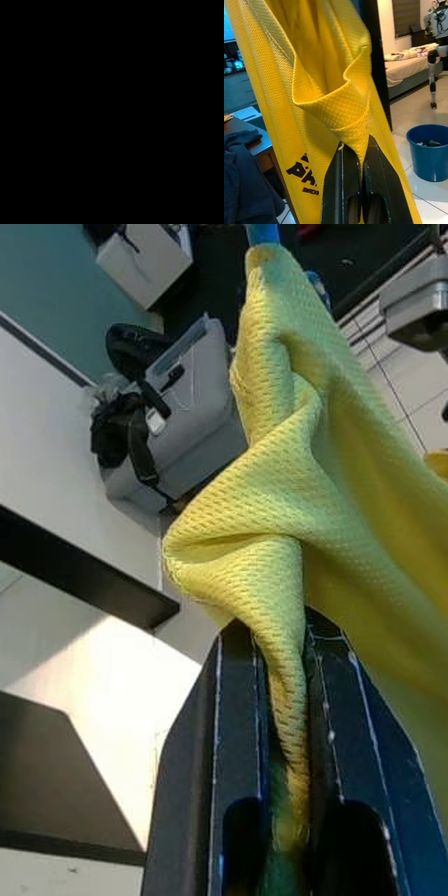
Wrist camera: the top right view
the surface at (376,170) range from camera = 0.071 metres
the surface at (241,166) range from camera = 0.510 metres
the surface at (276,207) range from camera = 0.592 metres
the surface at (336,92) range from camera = 0.065 metres
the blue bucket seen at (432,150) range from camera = 1.023 metres
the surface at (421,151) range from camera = 1.072 metres
